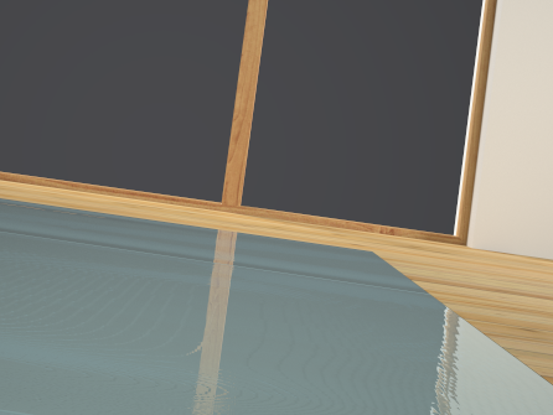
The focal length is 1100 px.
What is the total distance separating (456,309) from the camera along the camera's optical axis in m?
2.07

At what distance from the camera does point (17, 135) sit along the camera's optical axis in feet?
15.1

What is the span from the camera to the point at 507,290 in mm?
2661

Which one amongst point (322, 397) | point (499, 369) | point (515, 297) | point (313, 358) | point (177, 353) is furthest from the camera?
point (515, 297)

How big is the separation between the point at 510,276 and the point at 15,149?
91.3 inches

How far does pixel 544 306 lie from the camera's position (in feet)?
7.82

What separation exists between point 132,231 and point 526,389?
1.64m

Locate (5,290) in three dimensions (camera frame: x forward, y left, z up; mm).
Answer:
(1440, 358, -111)

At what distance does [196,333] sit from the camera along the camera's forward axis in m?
1.33

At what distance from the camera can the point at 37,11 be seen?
458 centimetres

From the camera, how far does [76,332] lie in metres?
1.21

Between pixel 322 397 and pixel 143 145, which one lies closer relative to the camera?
pixel 322 397

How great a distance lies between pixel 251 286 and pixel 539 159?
281 centimetres

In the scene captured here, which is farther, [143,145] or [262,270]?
[143,145]

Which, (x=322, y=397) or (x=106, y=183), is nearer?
(x=322, y=397)

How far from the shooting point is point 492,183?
4.50 metres

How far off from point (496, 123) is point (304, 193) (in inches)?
32.4

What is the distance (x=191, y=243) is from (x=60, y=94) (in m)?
2.13

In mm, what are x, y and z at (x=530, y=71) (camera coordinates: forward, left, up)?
(4481, -1006, 548)

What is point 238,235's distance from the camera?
10.5 feet

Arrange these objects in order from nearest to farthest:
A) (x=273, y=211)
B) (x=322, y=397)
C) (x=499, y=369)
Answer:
1. (x=322, y=397)
2. (x=499, y=369)
3. (x=273, y=211)

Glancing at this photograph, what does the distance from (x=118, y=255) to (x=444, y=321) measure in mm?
642

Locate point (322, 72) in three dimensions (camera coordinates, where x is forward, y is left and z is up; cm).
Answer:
(462, -19, 57)
